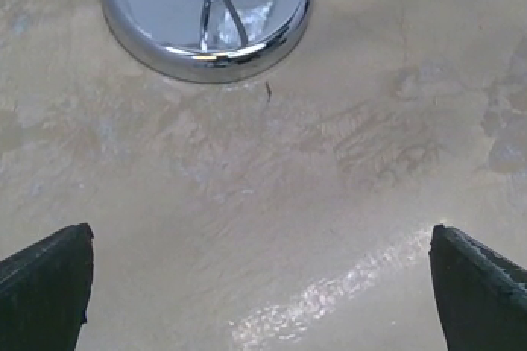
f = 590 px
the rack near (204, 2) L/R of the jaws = left
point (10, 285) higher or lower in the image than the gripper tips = lower
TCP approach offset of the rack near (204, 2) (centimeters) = 25.2
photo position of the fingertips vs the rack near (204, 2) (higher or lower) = lower
